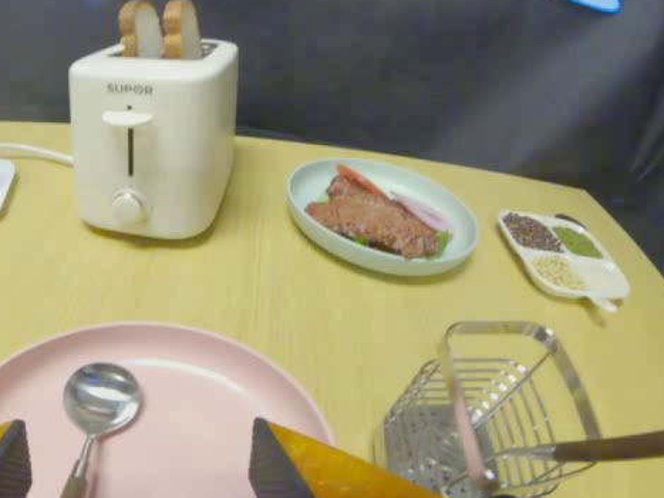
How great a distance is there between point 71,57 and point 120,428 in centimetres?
66.4

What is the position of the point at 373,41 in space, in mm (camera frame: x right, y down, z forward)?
(88, -348, 645)

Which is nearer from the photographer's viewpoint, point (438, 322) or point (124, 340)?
point (124, 340)

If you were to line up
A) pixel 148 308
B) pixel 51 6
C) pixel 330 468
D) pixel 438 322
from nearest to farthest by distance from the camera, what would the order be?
pixel 330 468, pixel 148 308, pixel 438 322, pixel 51 6

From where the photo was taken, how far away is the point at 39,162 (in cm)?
46.4

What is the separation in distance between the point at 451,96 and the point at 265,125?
1.020ft

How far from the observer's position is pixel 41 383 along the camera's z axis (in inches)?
8.74

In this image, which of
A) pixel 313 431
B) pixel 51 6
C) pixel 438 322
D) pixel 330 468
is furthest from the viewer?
pixel 51 6

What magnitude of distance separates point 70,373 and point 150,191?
0.185 metres

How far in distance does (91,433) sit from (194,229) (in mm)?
226

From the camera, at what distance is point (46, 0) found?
0.527 meters

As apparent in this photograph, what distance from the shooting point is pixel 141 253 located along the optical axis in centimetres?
37.4

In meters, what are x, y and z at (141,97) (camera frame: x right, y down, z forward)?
(-0.134, -0.131, 0.308)

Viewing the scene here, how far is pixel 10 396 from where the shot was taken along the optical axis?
0.663ft

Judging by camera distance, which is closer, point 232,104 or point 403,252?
point 403,252

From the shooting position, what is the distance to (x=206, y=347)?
27.7 centimetres

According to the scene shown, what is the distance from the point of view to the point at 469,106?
0.712 meters

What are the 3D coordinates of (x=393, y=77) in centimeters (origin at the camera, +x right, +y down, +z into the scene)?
(11.3, -29.5, 68.0)

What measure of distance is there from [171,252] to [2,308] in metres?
0.154

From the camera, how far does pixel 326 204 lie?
1.522 feet

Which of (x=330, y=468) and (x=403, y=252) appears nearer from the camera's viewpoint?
(x=330, y=468)

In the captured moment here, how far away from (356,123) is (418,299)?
16.40 inches

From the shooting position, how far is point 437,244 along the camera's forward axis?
401 millimetres
